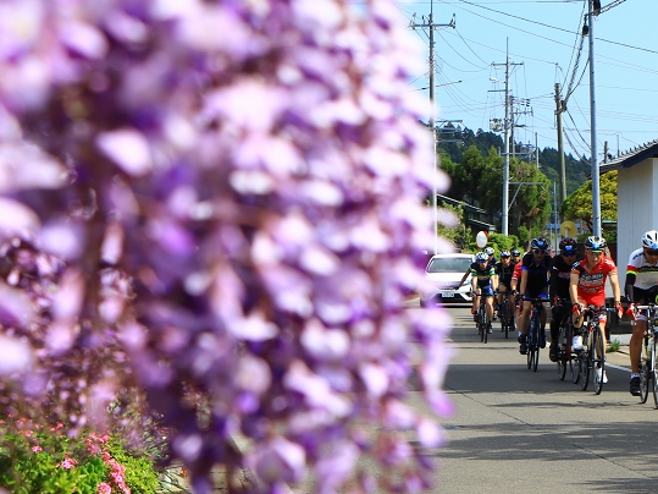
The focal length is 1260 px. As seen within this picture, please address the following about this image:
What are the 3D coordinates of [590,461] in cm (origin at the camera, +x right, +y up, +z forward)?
(226, -186, 1077)

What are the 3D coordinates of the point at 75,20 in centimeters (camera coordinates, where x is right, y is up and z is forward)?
(-22, 20, 113)

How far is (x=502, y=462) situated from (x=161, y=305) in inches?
385

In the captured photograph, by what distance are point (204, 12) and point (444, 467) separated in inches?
386

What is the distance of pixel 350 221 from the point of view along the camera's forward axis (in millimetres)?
1536

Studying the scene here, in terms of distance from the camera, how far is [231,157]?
1.28 metres

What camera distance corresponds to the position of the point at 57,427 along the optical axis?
3.27 m

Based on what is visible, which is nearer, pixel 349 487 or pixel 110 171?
pixel 110 171

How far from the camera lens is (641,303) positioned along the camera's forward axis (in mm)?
15274

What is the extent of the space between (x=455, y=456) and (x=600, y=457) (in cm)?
129

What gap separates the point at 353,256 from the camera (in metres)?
1.56

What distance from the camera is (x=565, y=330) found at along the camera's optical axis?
18.8 metres

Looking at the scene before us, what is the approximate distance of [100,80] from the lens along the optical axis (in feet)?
4.03

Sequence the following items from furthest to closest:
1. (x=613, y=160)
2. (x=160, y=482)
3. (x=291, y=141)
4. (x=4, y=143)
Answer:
(x=613, y=160) → (x=160, y=482) → (x=291, y=141) → (x=4, y=143)

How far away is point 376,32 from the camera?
1704 mm

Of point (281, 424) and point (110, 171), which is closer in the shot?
point (110, 171)

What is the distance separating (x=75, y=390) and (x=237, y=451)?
87 cm

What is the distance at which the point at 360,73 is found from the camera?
1.64m

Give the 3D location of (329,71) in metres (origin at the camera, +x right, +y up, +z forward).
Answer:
(0.00, 0.20, 1.48)

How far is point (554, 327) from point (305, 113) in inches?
721

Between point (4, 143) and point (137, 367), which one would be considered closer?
point (4, 143)

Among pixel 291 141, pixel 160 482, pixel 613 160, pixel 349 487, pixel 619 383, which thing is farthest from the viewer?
pixel 613 160

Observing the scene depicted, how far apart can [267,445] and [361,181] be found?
0.35m
